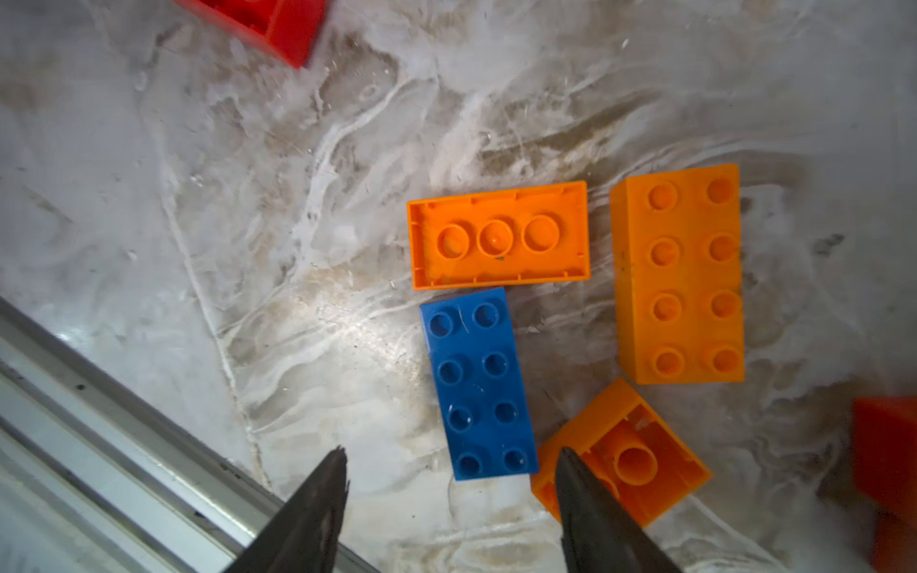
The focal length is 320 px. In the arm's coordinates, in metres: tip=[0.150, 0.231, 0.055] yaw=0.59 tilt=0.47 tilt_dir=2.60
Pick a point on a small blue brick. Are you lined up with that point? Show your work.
Small blue brick: pixel (466, 323)
Spot straight below the gripper: (461, 428)
Gap right in the picture ≈ 0.002 m
Gap up in the picture ≈ 0.035 m
Picture right, in the arm's axes = (cos(yaw), sin(yaw)) = (cos(0.59), sin(0.59)) = (0.831, 0.556)
Picture up, in the arm's axes = (-sin(yaw), cos(yaw)) = (-0.556, 0.831)
Move = gap right × picture right + gap up × picture up = 0.002 × (0.831, 0.556) + 0.035 × (-0.556, 0.831) = (-0.018, 0.030) m
Target = tip + move = (0.150, 0.231) + (-0.018, 0.030) = (0.132, 0.261) m
Distance to move = √((-0.018)² + 0.030²) = 0.035 m
Lined up (within 0.02 m)? 0.035 ≥ 0.02, so no
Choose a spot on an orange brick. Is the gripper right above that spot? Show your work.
Orange brick: pixel (676, 228)
Spot straight below the gripper: (461, 428)
Gap right in the picture ≈ 0.068 m
Gap up in the picture ≈ 0.066 m
Picture right, in the arm's axes = (cos(yaw), sin(yaw)) = (cos(0.59), sin(0.59)) = (0.831, 0.556)
Picture up, in the arm's axes = (-sin(yaw), cos(yaw)) = (-0.556, 0.831)
Move = gap right × picture right + gap up × picture up = 0.068 × (0.831, 0.556) + 0.066 × (-0.556, 0.831) = (0.020, 0.093) m
Target = tip + move = (0.150, 0.231) + (0.020, 0.093) = (0.170, 0.324) m
Distance to move = √(0.020² + 0.093²) = 0.095 m
Lined up (within 0.02 m)? 0.095 ≥ 0.02, so no
